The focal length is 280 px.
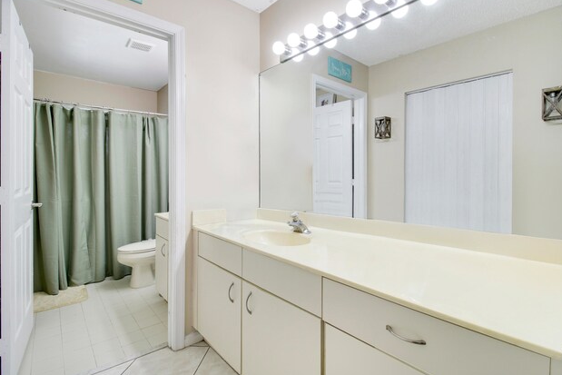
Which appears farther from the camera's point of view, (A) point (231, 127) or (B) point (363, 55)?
(A) point (231, 127)

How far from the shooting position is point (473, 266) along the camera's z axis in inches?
37.2

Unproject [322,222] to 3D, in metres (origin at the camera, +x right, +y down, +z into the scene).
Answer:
(0.26, 0.22, 1.71)

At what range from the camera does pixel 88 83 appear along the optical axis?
333 cm

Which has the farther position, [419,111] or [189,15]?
[189,15]

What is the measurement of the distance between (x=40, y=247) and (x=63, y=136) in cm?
105

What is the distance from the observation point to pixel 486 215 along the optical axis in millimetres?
1099

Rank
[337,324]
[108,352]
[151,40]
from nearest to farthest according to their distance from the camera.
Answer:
[337,324]
[108,352]
[151,40]

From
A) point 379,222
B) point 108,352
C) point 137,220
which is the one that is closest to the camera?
point 379,222

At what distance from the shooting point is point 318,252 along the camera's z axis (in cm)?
115

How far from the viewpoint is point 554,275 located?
853mm

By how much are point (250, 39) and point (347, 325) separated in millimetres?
1978

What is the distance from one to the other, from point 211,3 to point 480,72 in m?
1.63

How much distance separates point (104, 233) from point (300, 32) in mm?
2729

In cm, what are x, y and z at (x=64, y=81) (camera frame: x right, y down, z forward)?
(-243, -120, 318)

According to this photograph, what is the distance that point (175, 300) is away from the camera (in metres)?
1.74

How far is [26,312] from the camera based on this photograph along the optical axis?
1729mm

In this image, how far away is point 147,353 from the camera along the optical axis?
170 centimetres

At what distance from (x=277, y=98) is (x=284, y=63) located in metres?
0.24

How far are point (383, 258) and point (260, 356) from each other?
0.68 metres

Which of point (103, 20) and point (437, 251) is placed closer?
point (437, 251)

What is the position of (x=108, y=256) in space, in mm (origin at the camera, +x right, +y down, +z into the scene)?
(-1820, 728, 2986)

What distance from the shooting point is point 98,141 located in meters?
2.87
